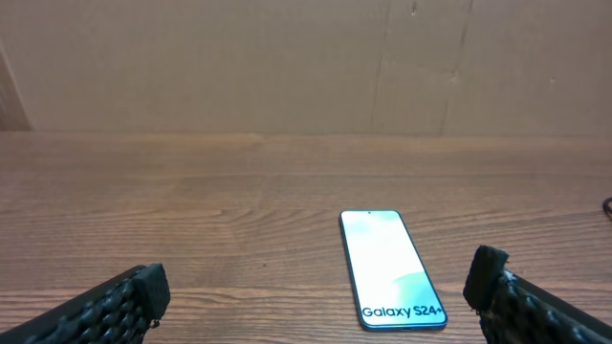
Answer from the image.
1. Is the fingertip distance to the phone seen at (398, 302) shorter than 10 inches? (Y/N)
Y
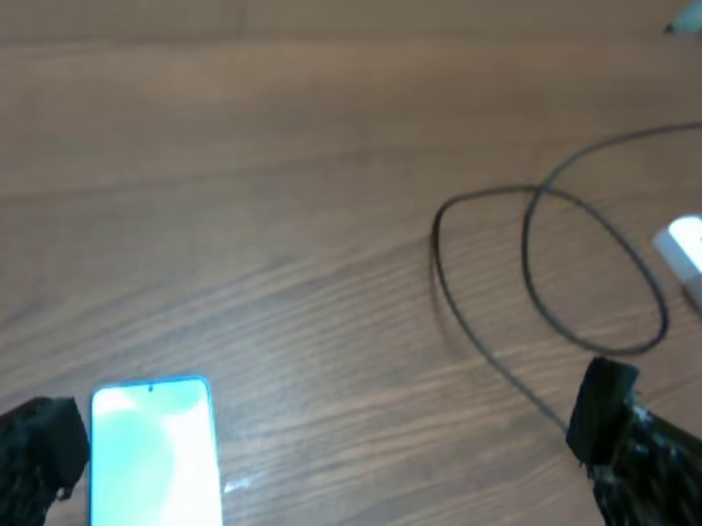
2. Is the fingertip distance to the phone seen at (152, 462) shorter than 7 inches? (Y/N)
N
